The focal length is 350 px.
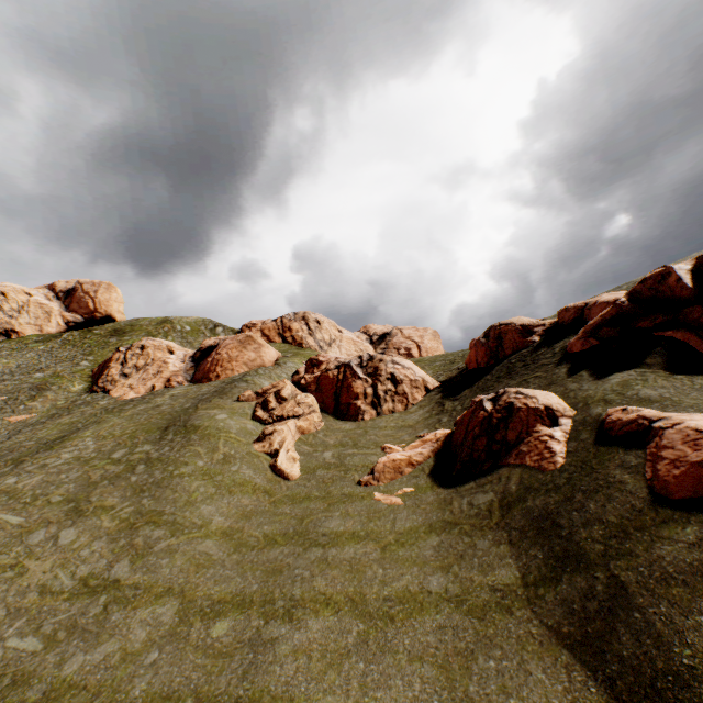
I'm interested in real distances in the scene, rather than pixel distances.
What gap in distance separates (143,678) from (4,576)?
8731 mm

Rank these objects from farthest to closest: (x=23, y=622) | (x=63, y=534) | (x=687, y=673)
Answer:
1. (x=63, y=534)
2. (x=23, y=622)
3. (x=687, y=673)

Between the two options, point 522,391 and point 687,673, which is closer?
point 687,673

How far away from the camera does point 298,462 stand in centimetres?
2134

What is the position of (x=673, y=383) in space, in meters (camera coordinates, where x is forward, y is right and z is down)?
(13.51, 12.39, 1.25)

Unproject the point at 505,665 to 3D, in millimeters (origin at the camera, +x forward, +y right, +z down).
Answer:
(7625, 3348, 6803)

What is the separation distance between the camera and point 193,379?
1485 inches

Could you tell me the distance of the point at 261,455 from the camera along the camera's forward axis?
21.3 meters

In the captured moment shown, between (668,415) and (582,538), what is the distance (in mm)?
5291

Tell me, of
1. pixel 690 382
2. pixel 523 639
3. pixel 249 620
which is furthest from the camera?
pixel 690 382

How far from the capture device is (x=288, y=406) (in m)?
26.1

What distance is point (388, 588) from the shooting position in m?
10.6

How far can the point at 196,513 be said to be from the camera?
1628 centimetres

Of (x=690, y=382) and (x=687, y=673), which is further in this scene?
(x=690, y=382)

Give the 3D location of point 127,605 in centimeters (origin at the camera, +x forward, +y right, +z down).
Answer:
(1177, -749, 852)

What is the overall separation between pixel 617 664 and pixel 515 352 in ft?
71.6

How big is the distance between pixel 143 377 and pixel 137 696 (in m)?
36.2

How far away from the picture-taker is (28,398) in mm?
37062

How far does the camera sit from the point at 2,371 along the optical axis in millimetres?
46688

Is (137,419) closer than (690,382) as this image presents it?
No

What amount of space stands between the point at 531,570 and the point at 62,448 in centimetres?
2815

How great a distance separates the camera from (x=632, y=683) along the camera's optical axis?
6.44 metres

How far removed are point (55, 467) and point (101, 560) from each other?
10.5m
